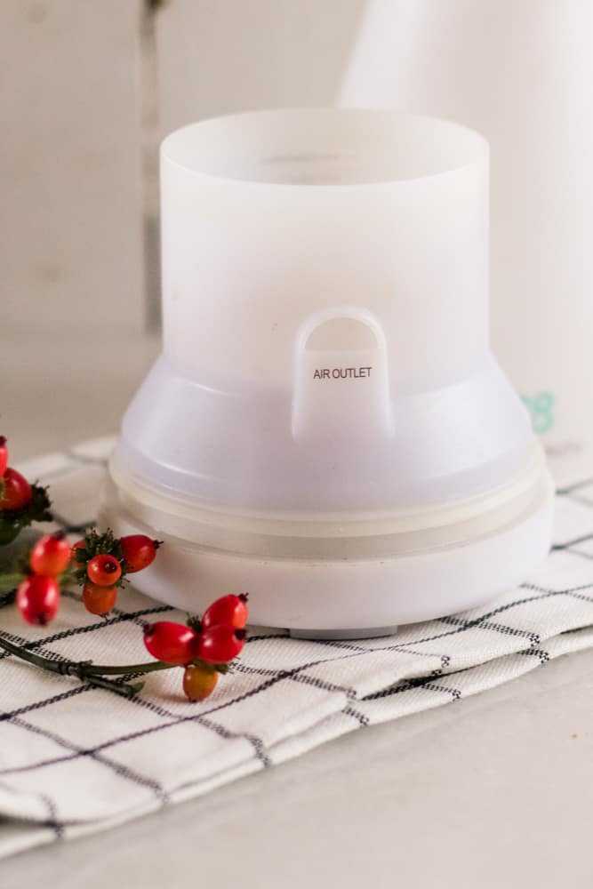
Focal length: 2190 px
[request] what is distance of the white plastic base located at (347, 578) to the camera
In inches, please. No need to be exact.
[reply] 20 in
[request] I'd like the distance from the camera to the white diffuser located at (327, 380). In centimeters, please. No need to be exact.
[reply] 51 cm
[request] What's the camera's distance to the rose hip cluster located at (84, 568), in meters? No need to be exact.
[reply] 0.52 m
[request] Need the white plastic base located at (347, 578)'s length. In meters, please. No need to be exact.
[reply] 0.10 m
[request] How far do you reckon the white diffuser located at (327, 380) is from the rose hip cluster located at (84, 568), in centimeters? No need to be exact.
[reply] 7 cm
